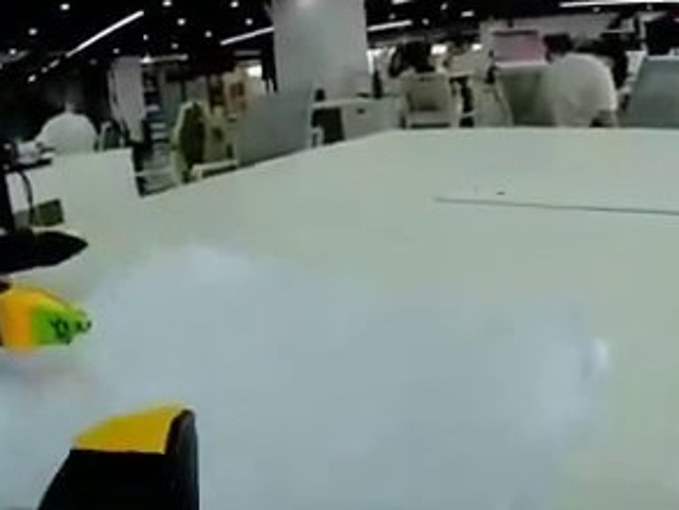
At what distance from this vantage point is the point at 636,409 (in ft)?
0.478

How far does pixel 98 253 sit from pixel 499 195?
400 millimetres

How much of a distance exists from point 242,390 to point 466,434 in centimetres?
9.6

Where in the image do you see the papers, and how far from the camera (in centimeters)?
[300,381], 20.4 centimeters

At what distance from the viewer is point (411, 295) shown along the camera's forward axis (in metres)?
0.273

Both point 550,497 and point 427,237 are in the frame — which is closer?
point 550,497

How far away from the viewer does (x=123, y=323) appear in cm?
28.1

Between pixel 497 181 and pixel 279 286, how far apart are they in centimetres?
30.6

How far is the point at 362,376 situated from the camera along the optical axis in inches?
7.92

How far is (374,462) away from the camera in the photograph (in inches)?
5.95

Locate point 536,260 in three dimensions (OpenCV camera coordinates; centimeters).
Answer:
(12.4, 0.5, 29.2)

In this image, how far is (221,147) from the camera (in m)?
2.708

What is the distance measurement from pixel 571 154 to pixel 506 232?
0.357 meters

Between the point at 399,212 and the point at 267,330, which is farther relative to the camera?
the point at 399,212

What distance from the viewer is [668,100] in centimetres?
93.7

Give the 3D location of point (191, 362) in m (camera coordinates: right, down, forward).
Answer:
(-0.074, 0.053, 0.229)

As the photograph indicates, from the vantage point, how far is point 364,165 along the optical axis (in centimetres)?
72.7

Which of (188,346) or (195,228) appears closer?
(188,346)
